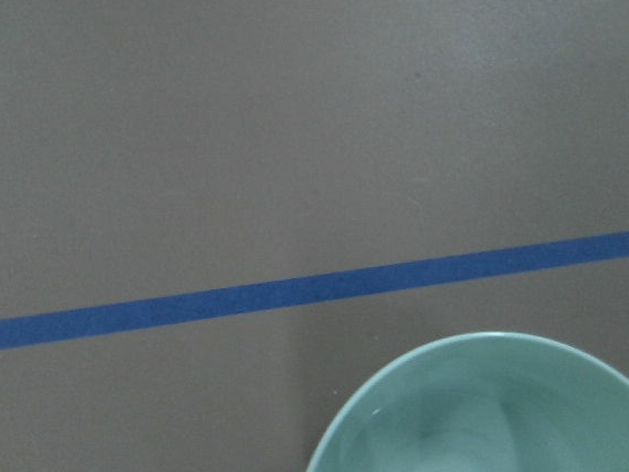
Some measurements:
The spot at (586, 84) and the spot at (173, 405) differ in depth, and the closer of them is the spot at (173, 405).
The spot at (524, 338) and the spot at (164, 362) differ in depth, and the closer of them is the spot at (524, 338).
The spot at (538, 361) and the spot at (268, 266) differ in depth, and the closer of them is the spot at (538, 361).
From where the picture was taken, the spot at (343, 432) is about sixteen centimetres away.
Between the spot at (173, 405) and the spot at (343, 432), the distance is six centimetres.
